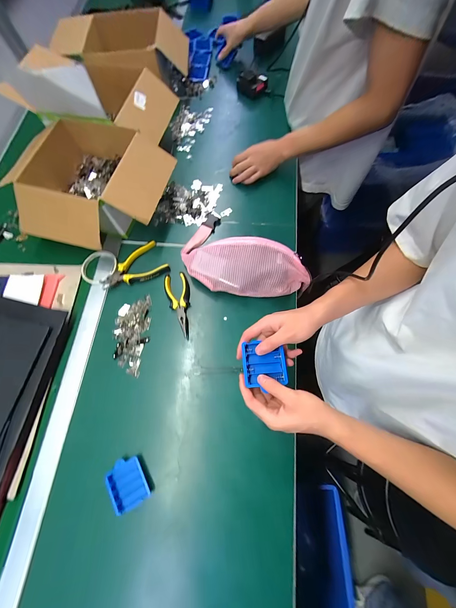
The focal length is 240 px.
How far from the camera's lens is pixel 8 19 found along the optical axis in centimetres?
68.8

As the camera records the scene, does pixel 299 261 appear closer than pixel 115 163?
Yes

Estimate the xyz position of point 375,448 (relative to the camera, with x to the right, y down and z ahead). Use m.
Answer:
(0.182, 0.179, 0.298)

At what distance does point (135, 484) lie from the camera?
0.435 m

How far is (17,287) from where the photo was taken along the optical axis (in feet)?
1.823

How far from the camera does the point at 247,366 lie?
378mm

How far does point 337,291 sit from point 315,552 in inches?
45.10

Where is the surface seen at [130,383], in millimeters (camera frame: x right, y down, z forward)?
(-205, 169, 508)

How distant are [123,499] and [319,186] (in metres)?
0.888

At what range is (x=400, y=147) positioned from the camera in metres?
0.912

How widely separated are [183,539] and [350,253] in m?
1.333

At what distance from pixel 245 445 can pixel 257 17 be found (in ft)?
3.150

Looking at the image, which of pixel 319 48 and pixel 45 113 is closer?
pixel 319 48

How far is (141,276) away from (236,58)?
68.4 centimetres

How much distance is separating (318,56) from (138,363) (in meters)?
0.689

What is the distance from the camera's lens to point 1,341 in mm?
509

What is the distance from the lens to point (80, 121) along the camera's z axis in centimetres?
56.1

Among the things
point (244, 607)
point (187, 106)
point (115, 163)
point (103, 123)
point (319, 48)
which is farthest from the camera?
point (187, 106)

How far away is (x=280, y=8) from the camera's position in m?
0.592

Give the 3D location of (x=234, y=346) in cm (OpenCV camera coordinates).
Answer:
(1.3, 9.1, 52.2)

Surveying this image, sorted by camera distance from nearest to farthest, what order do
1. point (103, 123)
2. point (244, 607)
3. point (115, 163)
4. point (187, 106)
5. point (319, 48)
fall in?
1. point (244, 607)
2. point (319, 48)
3. point (103, 123)
4. point (115, 163)
5. point (187, 106)

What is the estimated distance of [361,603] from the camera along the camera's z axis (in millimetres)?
930

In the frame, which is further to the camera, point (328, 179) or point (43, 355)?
point (328, 179)
